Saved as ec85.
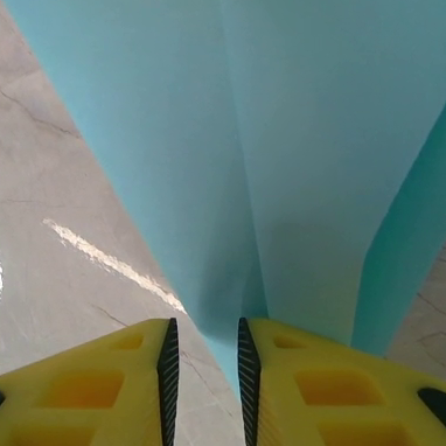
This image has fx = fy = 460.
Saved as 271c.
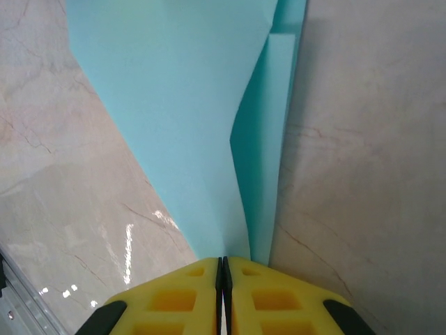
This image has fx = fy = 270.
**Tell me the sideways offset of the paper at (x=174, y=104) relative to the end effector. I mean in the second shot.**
left: 16mm

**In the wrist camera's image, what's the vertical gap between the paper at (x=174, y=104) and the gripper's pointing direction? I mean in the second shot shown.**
up: 52mm

